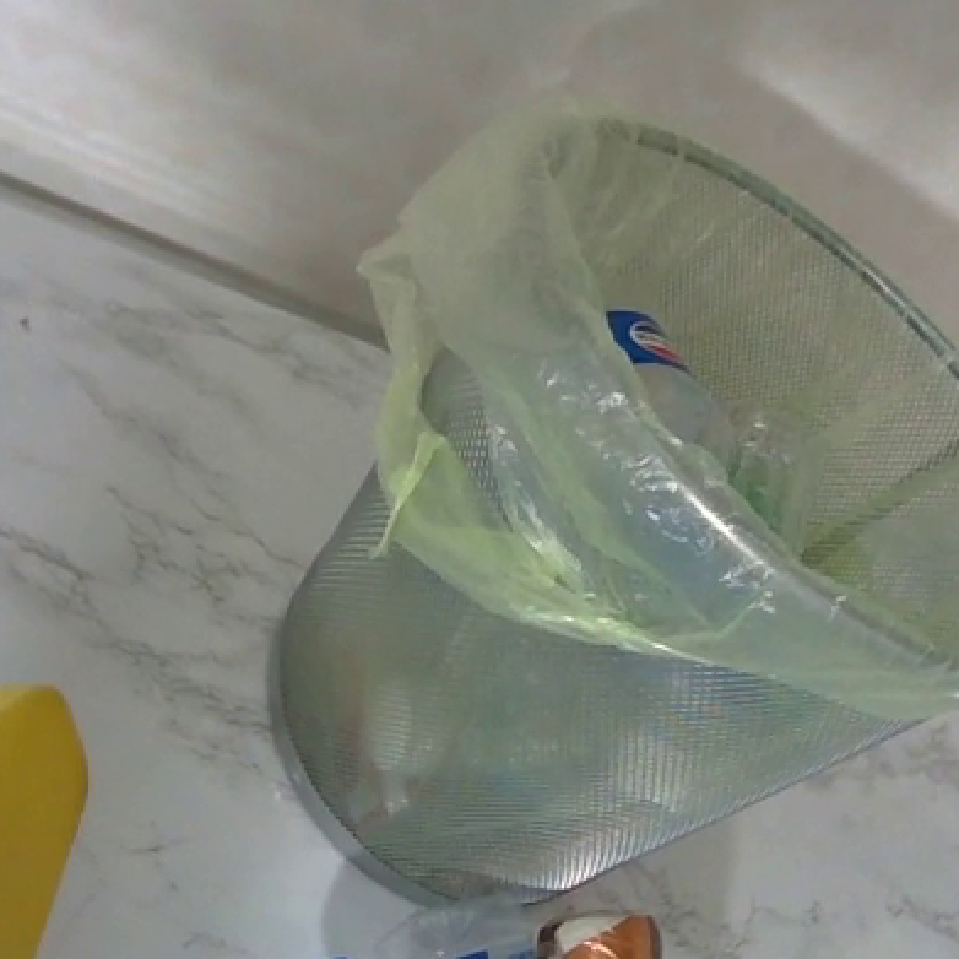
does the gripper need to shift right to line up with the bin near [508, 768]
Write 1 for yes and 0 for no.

0

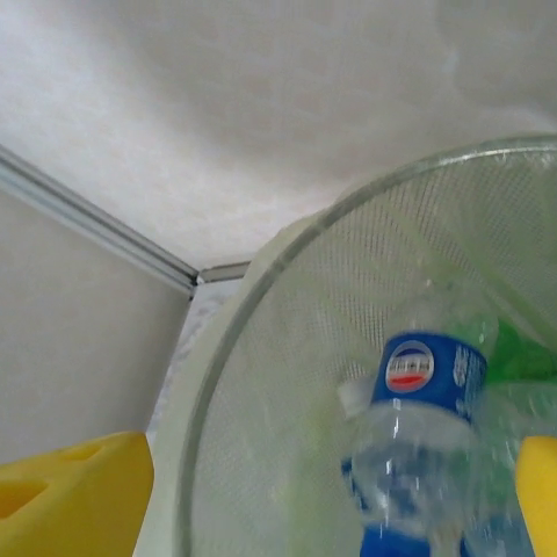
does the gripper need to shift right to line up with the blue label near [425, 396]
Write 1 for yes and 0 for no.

1

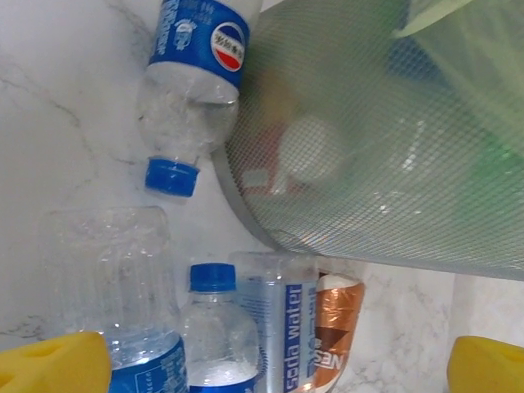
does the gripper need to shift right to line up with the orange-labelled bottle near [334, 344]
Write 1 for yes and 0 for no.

1

